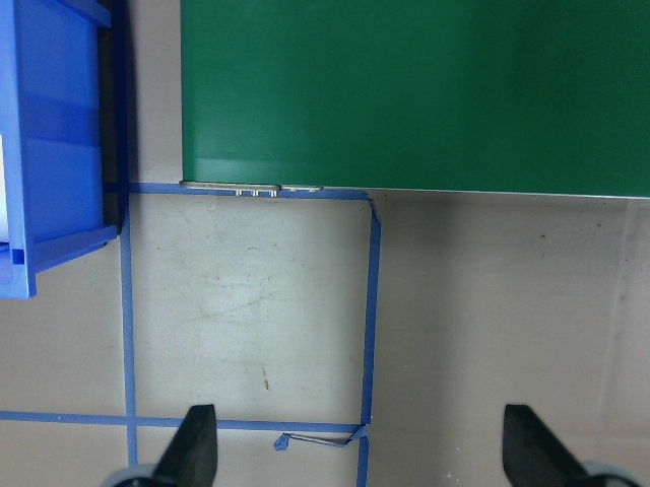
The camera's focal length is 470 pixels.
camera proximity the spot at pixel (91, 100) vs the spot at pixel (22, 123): the spot at pixel (22, 123)
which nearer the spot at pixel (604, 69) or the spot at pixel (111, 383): the spot at pixel (604, 69)
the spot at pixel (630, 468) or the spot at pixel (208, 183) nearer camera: the spot at pixel (208, 183)
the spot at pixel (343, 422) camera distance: 19.3 inches
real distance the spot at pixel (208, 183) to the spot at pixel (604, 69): 12.8 inches
